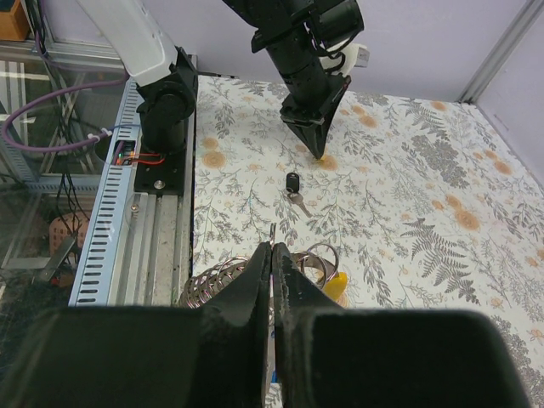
1. Say which is more distant from the camera: the point at (25,212) or the point at (436,96).
The point at (436,96) is more distant.
